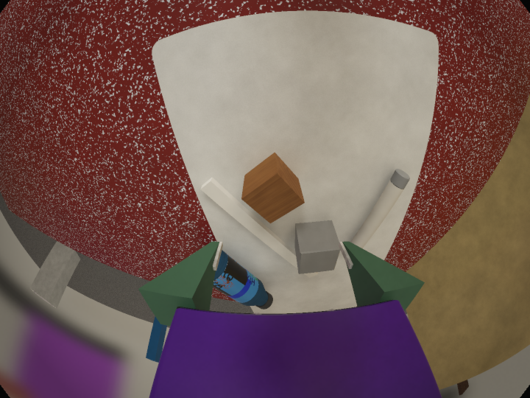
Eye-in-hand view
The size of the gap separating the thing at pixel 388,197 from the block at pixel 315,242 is 1.1 inches.
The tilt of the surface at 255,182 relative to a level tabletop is 90°.
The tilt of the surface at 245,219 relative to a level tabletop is 1°.
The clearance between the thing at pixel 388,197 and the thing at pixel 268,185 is 3.7 inches.
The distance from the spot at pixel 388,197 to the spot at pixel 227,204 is 6.5 inches.
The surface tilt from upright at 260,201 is 90°.
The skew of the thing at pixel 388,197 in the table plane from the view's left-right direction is 78°.
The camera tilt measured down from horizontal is 52°.
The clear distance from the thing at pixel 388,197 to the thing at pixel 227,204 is 2.1 inches.
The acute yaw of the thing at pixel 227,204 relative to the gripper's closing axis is 51°.
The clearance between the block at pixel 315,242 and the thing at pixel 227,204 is 0.2 inches.
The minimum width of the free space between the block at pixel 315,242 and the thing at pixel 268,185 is 1.8 inches.
